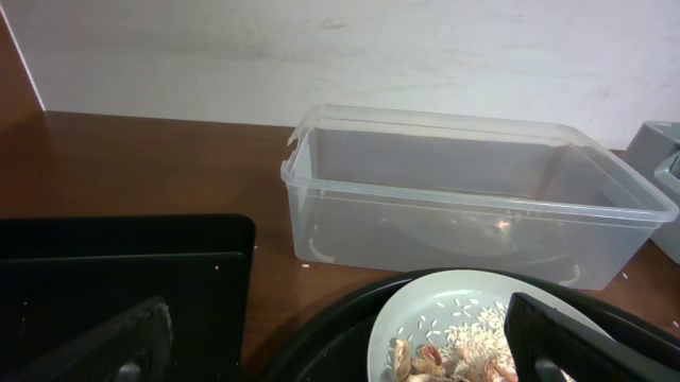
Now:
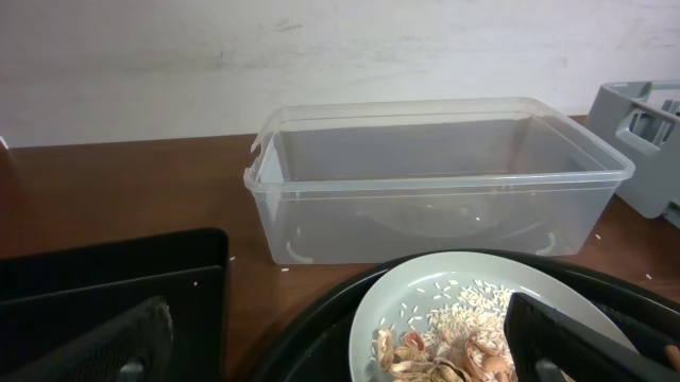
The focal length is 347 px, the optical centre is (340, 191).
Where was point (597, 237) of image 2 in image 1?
[624, 276]
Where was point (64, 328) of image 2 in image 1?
[88, 293]
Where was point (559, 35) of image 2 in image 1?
[604, 66]
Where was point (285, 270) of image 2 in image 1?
[305, 266]
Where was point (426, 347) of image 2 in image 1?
[443, 363]
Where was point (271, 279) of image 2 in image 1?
[291, 273]
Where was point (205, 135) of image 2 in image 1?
[236, 122]
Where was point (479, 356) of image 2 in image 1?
[499, 379]
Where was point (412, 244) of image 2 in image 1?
[436, 258]
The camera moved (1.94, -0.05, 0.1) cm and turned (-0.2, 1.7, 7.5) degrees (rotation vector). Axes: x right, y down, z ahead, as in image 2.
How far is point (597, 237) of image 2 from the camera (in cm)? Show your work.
Same point in image 1: (624, 276)
Lens distortion: small
Without the rotation = (624, 276) rotated by (0.2, -1.7, -7.5) degrees = (615, 237)
Disparity in x = 615 - 597 = 18 px
Pixels from centre = 615 - 340 = 275 px
Depth = (focal length * move right - pixels from centre * move ahead) / disparity = (347 * 1.94 - 275 * 0.1) / 18 = (673.18 - 27.5) / 18 = 645.68 / 18 = 35.9 cm
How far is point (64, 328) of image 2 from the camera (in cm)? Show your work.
Same point in image 1: (88, 293)
Lens distortion: small
Without the rotation = (88, 293) rotated by (0.2, -1.7, -7.5) degrees = (88, 327)
Disparity in x = 88 - 64 = 24 px
Pixels from centre = 88 - 340 = -252 px
Depth = (focal length * move right - pixels from centre * move ahead) / disparity = (347 * 1.94 - (-252) * 0.1) / 24 = (673.18 - (-25.2)) / 24 = 698.38 / 24 = 29.1 cm
